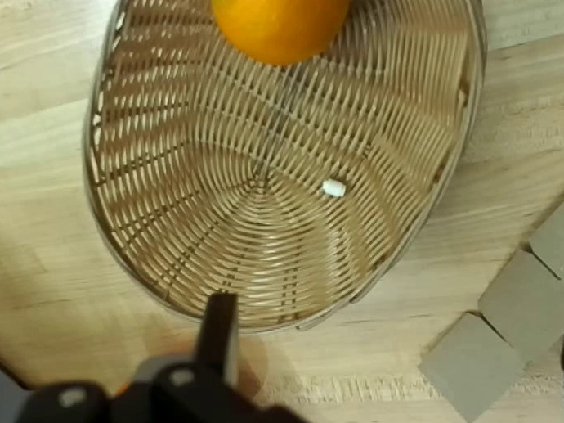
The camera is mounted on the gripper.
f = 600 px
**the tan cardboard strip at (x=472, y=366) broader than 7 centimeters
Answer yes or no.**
no

